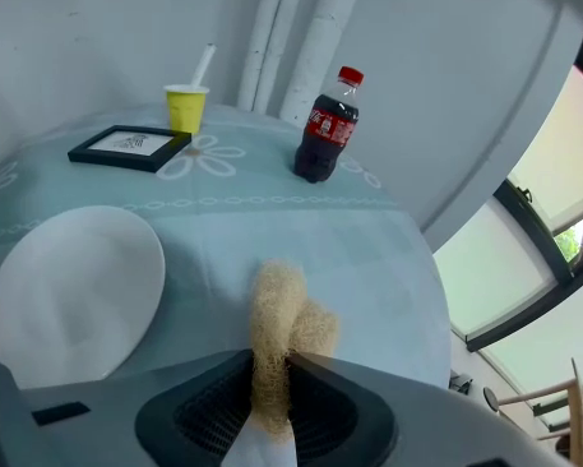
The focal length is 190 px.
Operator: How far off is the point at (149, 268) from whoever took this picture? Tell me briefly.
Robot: Approximately 11.0 cm.
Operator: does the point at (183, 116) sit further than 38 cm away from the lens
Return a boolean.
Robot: False
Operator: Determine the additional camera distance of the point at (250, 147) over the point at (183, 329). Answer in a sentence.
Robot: The point at (250, 147) is farther by 22.1 cm.
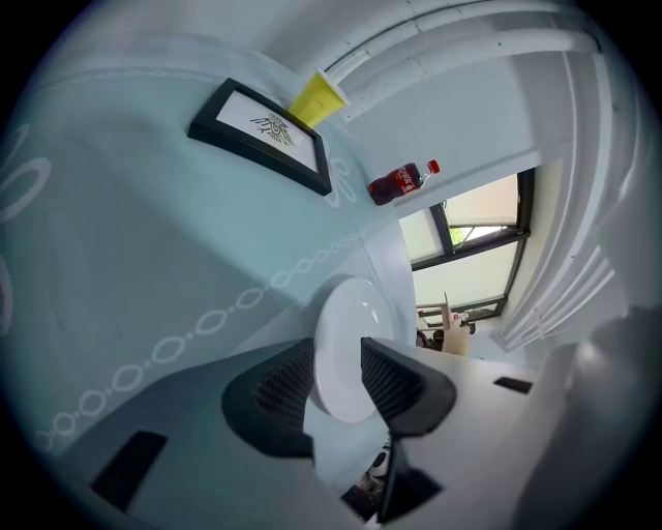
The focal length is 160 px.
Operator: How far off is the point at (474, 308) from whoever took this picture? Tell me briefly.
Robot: Approximately 223.2 cm.
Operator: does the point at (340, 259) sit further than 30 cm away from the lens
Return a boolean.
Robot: False
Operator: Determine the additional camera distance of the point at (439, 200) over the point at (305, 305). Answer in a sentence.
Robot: The point at (439, 200) is farther by 62.3 cm.
